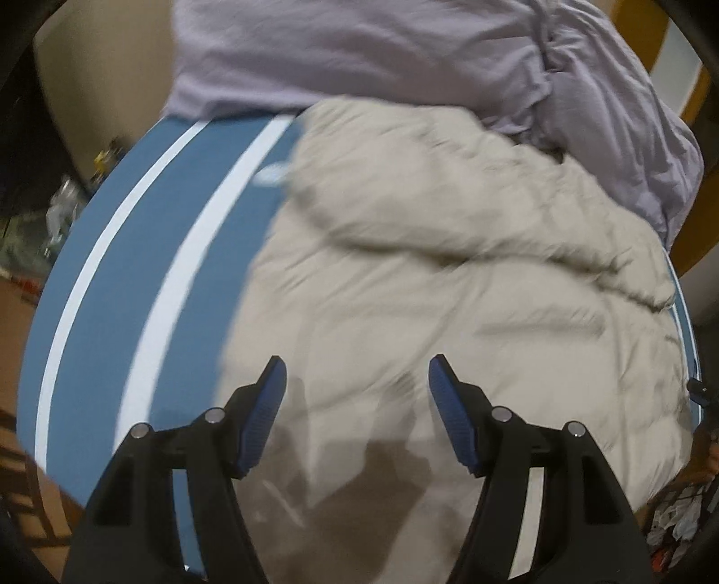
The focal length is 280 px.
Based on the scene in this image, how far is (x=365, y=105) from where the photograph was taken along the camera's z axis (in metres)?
0.23

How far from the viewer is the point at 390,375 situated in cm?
14.9

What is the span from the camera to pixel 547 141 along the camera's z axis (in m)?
0.35

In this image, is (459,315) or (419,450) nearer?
(419,450)

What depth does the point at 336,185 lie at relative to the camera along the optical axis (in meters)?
0.19

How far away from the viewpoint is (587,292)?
17.5 centimetres

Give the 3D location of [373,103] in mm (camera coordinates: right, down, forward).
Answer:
(16, -198, 239)

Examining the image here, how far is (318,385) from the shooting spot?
0.15m

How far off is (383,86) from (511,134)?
22.8 centimetres

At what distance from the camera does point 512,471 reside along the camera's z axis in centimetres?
5.2

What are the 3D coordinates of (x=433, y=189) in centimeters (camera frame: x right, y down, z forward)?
(5.5, -7.6, 18.6)

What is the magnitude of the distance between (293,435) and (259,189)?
8.79 inches

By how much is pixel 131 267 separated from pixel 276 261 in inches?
6.08

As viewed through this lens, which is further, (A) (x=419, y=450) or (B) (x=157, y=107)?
(B) (x=157, y=107)

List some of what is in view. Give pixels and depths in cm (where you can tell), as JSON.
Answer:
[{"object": "beige quilted puffer jacket", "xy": [450, 277], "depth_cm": 18.7}, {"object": "crumpled lilac cloth", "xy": [360, 49]}]

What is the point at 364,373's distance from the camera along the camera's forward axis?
0.491 ft

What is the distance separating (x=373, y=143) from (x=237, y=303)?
0.17 m

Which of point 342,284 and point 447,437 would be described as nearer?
point 447,437
